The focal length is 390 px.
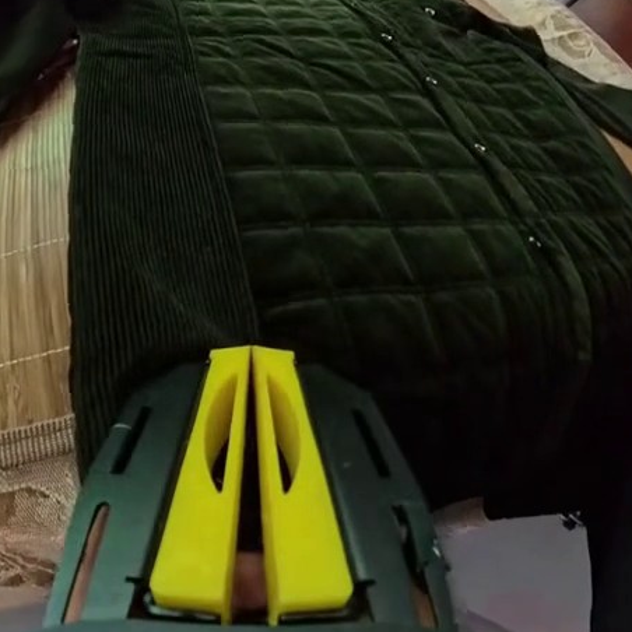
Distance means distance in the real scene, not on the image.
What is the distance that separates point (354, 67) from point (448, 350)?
0.217 meters

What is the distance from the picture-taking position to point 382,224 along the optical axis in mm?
193

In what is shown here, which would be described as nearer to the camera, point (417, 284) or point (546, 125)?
point (417, 284)

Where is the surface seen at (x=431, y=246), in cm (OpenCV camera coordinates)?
(5.8, -3.5, 19.4)

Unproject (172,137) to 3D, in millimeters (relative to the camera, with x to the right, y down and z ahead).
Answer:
(-70, -94, 184)

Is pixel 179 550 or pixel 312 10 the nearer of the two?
pixel 179 550

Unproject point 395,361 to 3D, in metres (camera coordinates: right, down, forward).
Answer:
(0.033, 0.018, 0.163)

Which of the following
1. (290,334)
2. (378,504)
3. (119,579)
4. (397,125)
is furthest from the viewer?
(397,125)

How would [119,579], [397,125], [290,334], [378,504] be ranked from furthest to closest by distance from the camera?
[397,125] > [290,334] > [378,504] > [119,579]

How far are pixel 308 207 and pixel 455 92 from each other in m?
0.201

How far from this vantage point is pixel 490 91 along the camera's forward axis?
0.309 m

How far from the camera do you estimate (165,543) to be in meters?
0.060

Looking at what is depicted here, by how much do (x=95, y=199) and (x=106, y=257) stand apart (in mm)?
35

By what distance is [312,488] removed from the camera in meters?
0.077

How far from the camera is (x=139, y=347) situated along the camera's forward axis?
0.127 metres

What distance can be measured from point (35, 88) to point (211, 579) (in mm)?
304

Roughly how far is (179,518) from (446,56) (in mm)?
431

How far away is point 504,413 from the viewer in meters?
0.184

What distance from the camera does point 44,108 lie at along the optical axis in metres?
0.196

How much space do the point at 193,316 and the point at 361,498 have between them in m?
0.092

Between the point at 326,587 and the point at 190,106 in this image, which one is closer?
the point at 326,587

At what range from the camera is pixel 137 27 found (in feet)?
0.761

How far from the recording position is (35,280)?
143mm
